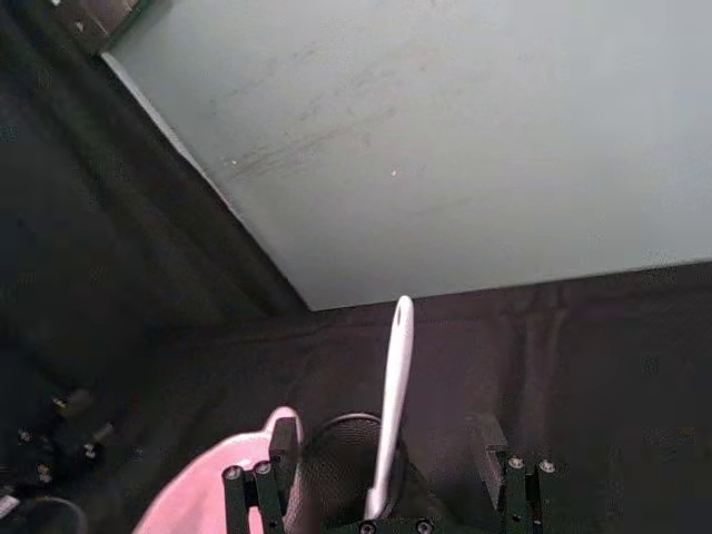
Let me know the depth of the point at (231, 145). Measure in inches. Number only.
34.9
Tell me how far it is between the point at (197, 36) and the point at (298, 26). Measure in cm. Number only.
20.2
